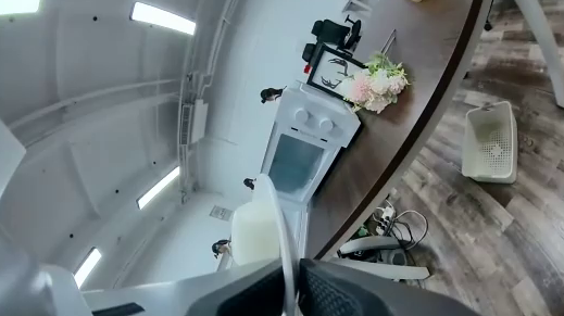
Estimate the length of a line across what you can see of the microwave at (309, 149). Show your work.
Real size ≈ 24.5 cm
Opposite edges: (272, 127), (332, 162)
Size in pixels = √((332 - 272)² + (162 - 127)²) = 69 px
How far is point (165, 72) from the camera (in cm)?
216.7
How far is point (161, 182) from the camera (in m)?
2.734
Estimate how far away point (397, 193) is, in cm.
124.6
